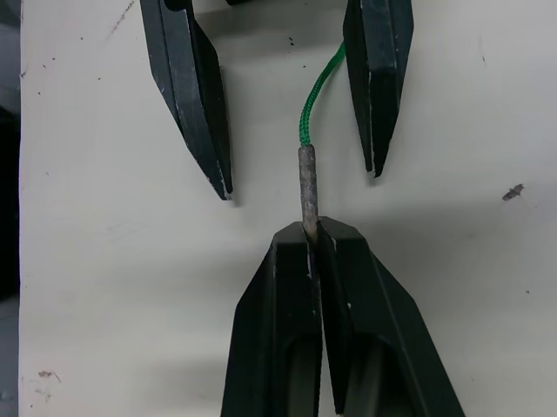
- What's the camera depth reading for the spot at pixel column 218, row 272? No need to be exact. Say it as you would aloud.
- One hundred ten millimetres.
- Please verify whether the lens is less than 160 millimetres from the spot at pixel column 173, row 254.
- Yes.
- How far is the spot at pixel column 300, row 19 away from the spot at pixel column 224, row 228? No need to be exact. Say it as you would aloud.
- Eighty millimetres.
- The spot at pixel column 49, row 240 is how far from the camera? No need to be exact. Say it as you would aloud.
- One hundred twenty-one millimetres.
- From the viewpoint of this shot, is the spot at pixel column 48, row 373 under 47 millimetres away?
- No.
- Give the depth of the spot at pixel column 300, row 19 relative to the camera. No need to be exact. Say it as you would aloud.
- One hundred twenty-four millimetres.
